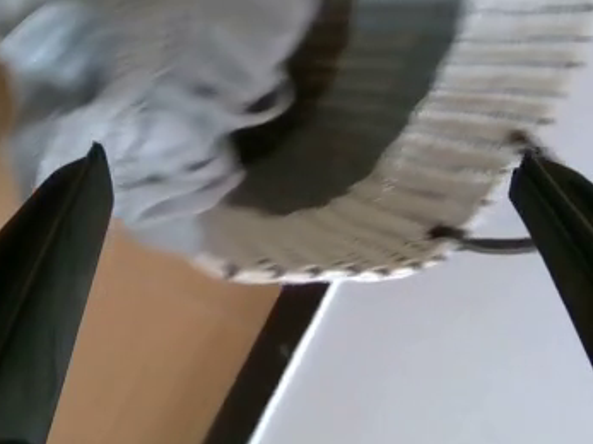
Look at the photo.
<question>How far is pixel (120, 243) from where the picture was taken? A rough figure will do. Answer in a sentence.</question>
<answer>Along the camera's viewing axis, pixel (120, 243) is 76 centimeters out.</answer>
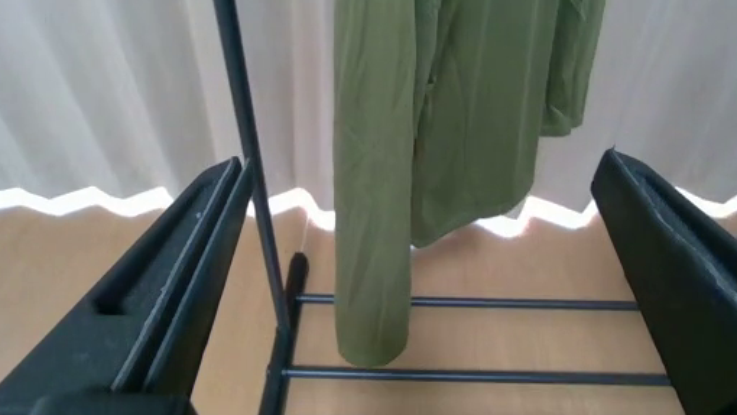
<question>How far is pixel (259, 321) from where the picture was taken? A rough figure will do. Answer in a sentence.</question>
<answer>Along the camera's viewing axis, pixel (259, 321) is 89 centimeters out.</answer>
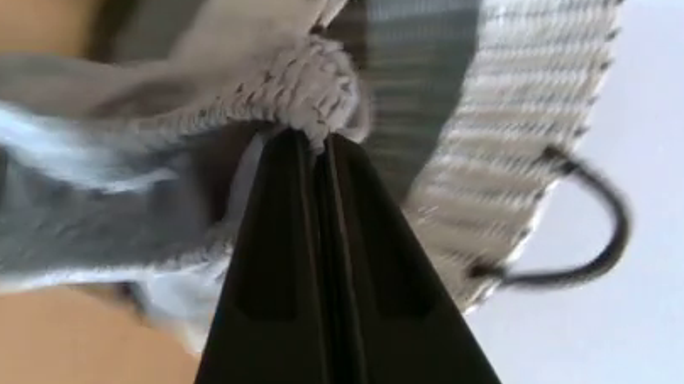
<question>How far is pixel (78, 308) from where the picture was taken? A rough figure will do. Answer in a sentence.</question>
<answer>Along the camera's viewing axis, pixel (78, 308) is 69 centimeters out.</answer>
